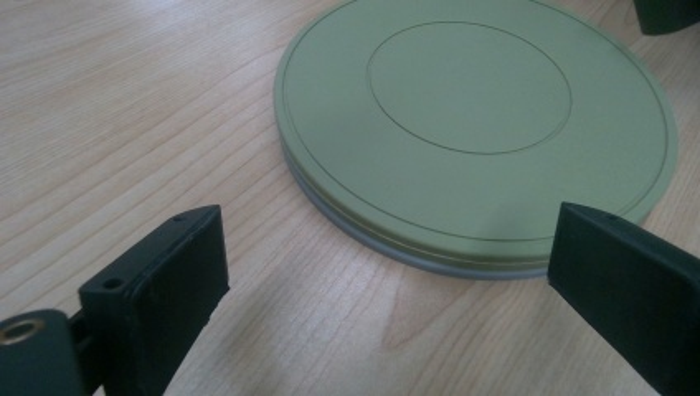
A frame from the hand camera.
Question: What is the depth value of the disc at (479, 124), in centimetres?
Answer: 13.5 centimetres

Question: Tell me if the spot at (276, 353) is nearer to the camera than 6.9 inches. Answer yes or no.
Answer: Yes

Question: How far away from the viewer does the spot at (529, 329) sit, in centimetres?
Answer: 11.1 centimetres

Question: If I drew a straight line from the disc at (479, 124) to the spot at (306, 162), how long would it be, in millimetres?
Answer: 67 millimetres

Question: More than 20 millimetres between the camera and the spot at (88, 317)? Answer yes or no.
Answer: Yes

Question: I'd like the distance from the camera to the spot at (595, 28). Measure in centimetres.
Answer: 16.6 centimetres

